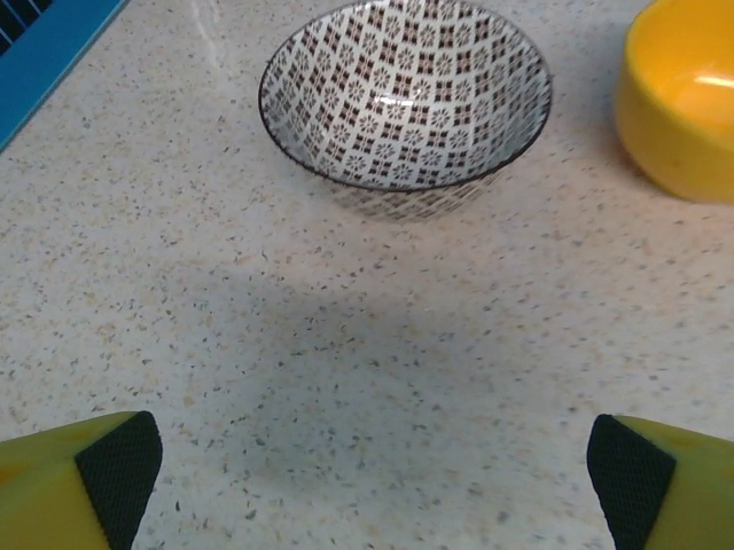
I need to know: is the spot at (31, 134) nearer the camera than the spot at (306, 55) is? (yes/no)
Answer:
No
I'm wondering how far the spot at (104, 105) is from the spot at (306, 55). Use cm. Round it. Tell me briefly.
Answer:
It comes to 16 centimeters.
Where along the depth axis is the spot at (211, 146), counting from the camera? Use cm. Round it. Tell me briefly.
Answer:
The spot at (211, 146) sits about 26 centimeters away.
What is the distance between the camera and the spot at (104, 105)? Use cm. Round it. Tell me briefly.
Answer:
28 centimeters or so.
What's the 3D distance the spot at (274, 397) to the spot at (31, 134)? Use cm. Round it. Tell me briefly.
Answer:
The distance is about 24 centimeters.
